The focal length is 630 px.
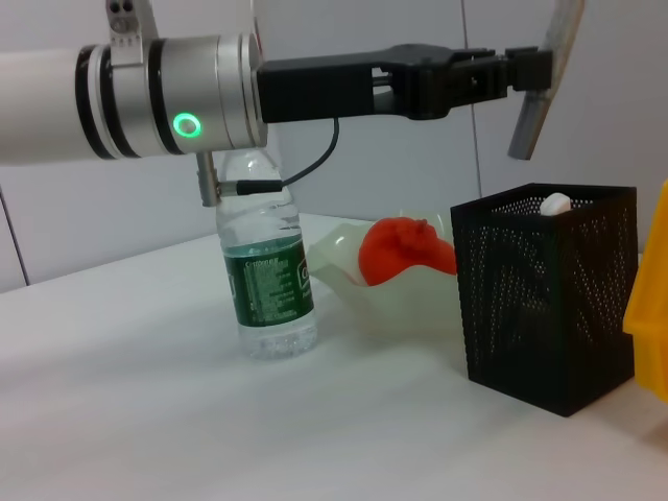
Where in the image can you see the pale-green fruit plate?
(339, 266)

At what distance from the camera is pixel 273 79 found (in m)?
0.324

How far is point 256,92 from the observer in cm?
32.6

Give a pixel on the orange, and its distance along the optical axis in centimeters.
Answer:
(402, 248), 52.4 centimeters

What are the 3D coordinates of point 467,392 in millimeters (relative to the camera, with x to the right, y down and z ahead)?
(75, 84, 379)

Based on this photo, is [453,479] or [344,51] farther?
[344,51]

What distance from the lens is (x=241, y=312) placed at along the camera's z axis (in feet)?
1.519

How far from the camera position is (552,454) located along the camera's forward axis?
308 mm

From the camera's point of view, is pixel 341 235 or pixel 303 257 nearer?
pixel 303 257

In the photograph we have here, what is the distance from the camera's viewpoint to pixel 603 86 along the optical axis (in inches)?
22.47

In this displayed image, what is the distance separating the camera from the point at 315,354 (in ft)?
1.536

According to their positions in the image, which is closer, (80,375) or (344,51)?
(80,375)

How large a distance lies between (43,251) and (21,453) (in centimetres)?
50.5

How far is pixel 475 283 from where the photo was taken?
0.363 meters

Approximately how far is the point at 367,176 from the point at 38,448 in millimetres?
568

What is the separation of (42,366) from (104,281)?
0.848ft

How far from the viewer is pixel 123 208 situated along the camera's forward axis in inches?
35.14

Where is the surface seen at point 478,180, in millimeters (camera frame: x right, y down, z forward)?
(156, -81, 718)

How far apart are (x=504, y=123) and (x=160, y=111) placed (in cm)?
43.6
